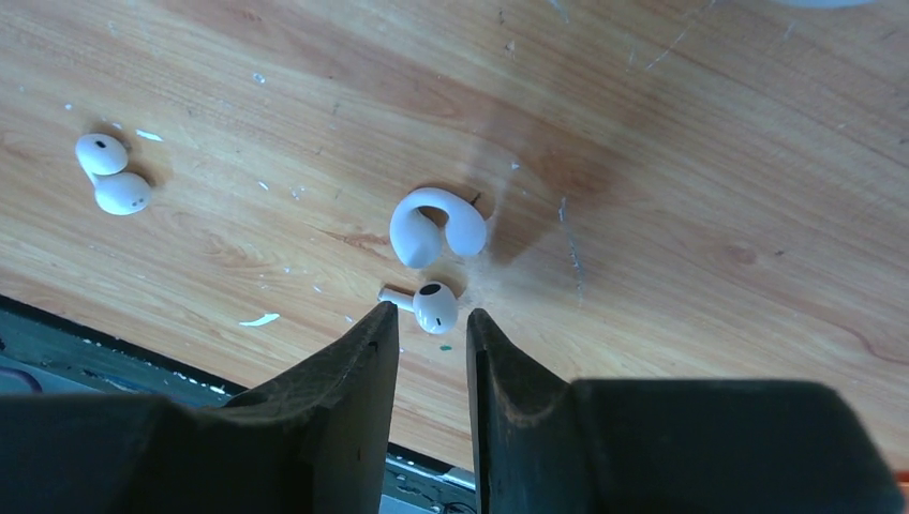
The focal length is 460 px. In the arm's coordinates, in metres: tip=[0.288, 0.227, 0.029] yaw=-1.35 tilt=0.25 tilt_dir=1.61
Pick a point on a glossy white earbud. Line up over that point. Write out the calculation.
Glossy white earbud: pixel (415, 230)
Spot straight below the gripper: (438, 289)
Error right in the image ≈ -0.005 m
Error up in the image ≈ 0.029 m
Image right, in the arm's axes = (cos(yaw), sin(yaw)) = (cos(-1.35), sin(-1.35)) = (0.219, -0.976)
Image up, in the arm's axes = (-sin(yaw), cos(yaw)) = (0.976, 0.219)
Move = error right × image right + error up × image up = -0.005 × (0.219, -0.976) + 0.029 × (0.976, 0.219) = (0.027, 0.011) m
New position = tip + move = (0.288, 0.227) + (0.027, 0.011) = (0.315, 0.238) m
Length of the move = √(0.027² + 0.011²) = 0.029 m
Already lined up (within 0.02 m)? 0.029 ≥ 0.02, so no
